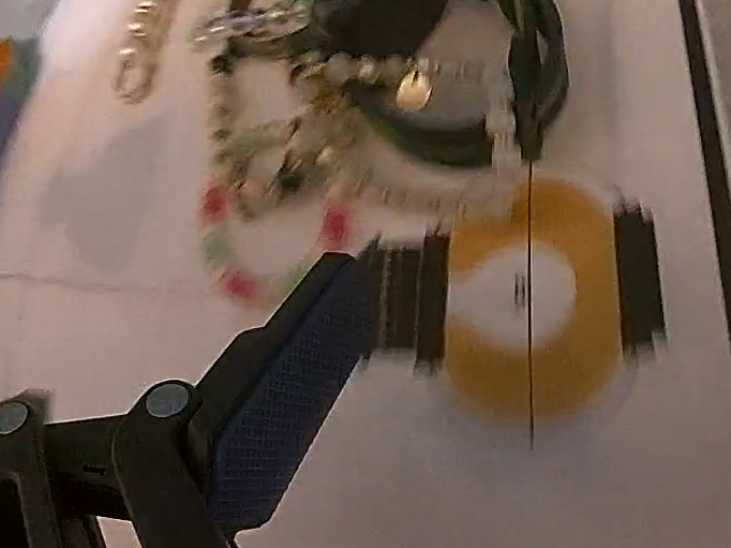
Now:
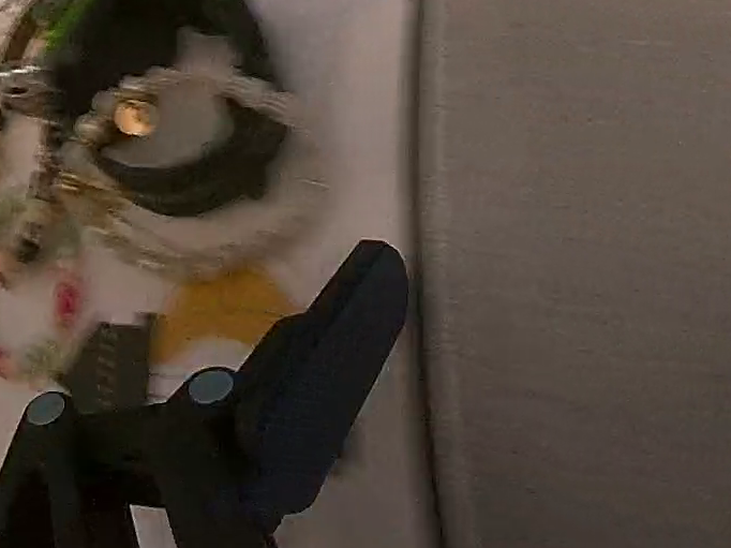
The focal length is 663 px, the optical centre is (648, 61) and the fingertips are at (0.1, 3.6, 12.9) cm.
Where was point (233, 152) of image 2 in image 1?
[518, 96]
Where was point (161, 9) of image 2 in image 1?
out of view
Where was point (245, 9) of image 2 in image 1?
out of view
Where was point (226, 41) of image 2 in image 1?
out of view
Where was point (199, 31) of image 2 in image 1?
out of view
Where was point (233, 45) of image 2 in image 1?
[516, 1]
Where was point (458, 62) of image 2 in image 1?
[722, 15]
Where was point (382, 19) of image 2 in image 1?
out of view
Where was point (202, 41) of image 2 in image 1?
out of view
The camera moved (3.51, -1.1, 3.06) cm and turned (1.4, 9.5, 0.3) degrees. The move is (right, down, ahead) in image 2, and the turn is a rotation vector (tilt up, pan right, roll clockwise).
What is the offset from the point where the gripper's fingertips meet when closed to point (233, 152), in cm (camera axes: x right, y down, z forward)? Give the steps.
Match in image 1: (518, 96)
Lens distortion: too large to triangulate
Estimated depth ≈ 12.6 cm
Right of the camera ≈ -9.3 cm
Down from the camera ≈ 2.0 cm
Offset = (right, down, depth) − fingertips = (-9.3, 2.0, 12.6) − (0.1, 3.6, 12.9) = (-9.4, -1.6, -0.3) cm
Between the fingers? no
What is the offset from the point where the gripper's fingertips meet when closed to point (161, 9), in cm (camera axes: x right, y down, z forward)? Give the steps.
Match in image 1: out of view, so can't triangulate
Estimated depth ≈ 13.5 cm
Right of the camera ≈ -12.4 cm
Down from the camera ≈ -1.3 cm
Offset = (right, down, depth) − fingertips = (-12.4, -1.3, 13.5) − (0.1, 3.6, 12.9) = (-12.5, -4.9, 0.6) cm
Between the fingers? no
